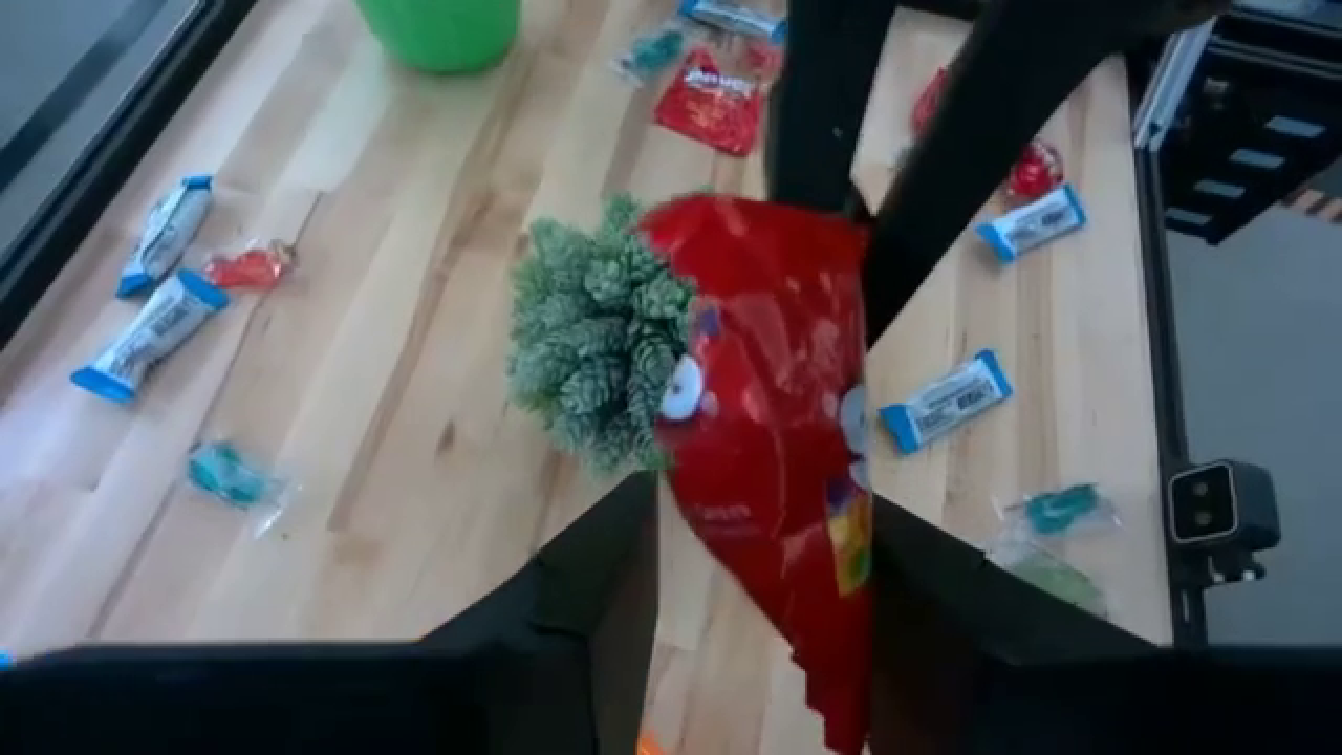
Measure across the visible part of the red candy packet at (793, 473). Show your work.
Real size ≈ 2.2 cm
Opposite edges: (667, 477), (864, 472)
Size in the image = sqrt((864 - 667)^2 + (477 - 472)^2) = 197 px
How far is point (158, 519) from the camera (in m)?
0.38
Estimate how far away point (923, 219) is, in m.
0.08
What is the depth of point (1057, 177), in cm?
51.7
